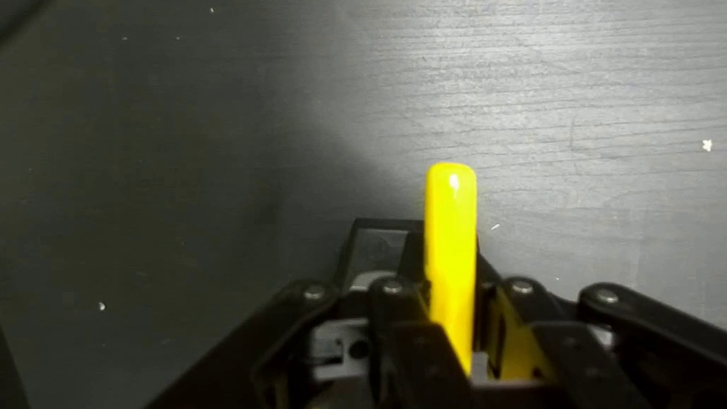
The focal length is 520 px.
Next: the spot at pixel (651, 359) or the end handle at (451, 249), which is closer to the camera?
The spot at pixel (651, 359) is closer.
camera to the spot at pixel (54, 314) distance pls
Its depth is about 27.3 cm.
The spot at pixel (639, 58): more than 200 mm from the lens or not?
Yes
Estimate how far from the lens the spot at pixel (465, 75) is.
That's 27.2 cm.
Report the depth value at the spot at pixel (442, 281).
14.9 cm or so.
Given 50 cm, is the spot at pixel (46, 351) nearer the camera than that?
Yes
